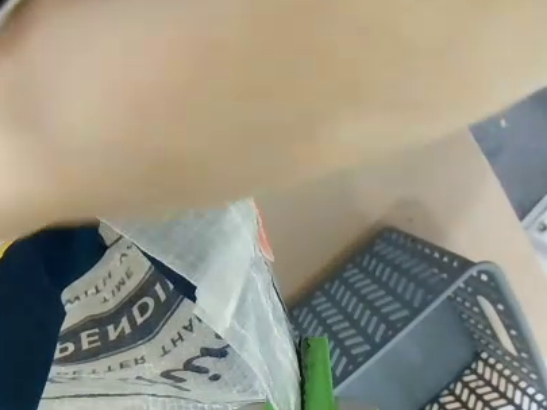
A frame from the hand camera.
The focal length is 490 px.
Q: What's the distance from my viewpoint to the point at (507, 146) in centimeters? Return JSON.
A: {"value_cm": 156.4}
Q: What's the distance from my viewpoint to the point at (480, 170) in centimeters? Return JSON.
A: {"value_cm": 44.3}
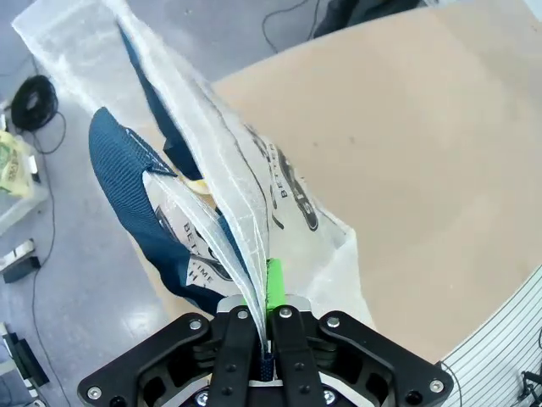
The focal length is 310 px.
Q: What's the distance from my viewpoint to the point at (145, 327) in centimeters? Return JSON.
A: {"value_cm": 130.4}
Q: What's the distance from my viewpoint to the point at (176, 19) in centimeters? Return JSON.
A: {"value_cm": 145.9}
